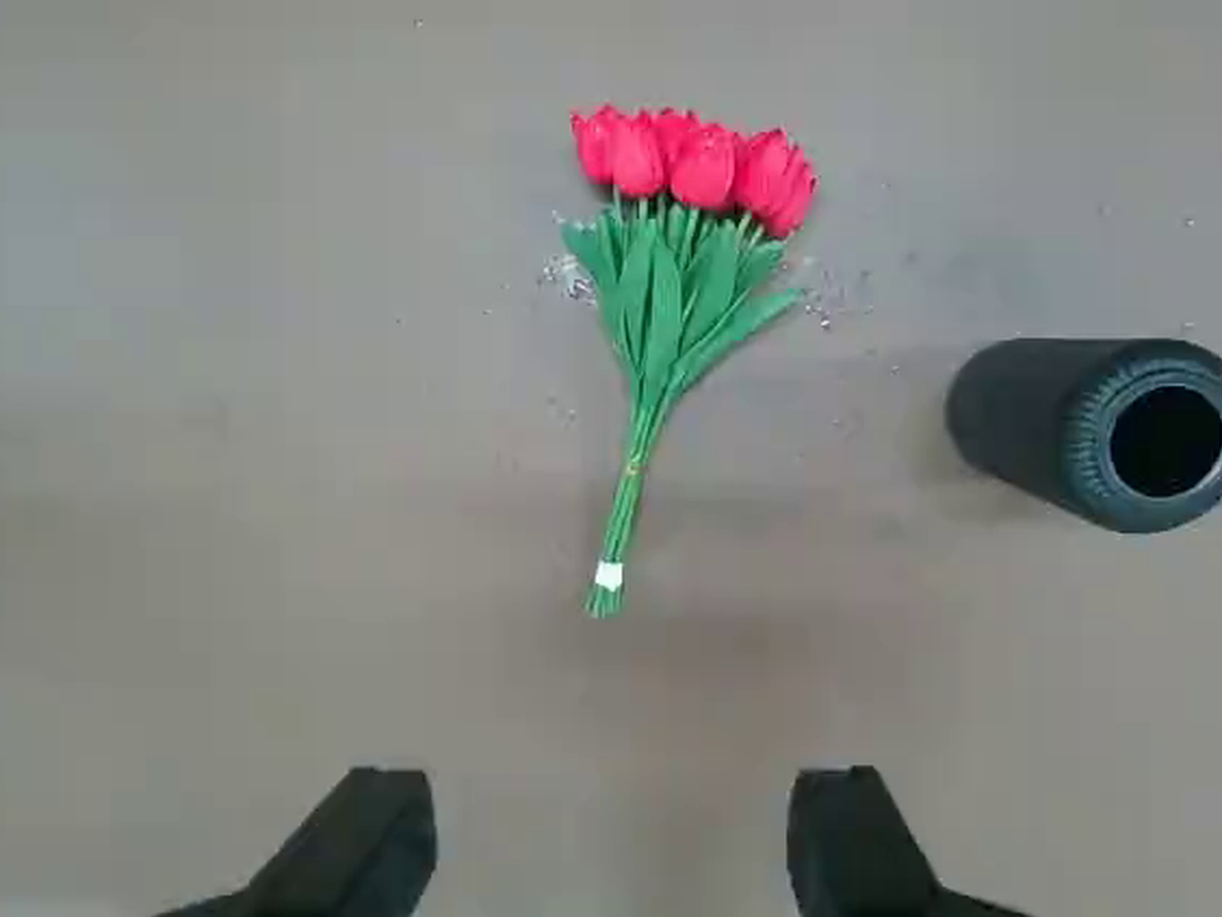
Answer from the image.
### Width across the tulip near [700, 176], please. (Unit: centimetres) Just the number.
3.8

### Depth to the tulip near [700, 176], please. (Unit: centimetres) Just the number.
52.1

